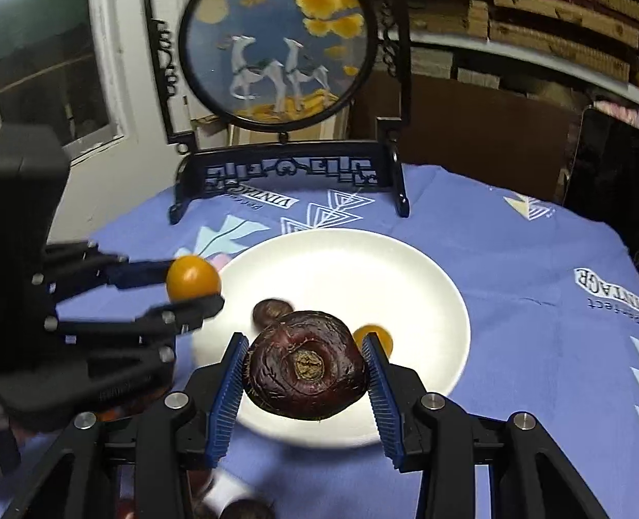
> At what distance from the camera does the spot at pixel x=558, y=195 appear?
86.4 centimetres.
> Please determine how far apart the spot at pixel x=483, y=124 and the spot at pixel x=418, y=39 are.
38.1 centimetres.
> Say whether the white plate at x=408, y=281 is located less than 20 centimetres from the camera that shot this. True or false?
False.
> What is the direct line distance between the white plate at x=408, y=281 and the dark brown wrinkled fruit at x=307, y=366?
25.4 centimetres.
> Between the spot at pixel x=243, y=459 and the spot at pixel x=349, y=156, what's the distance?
44.9 centimetres.
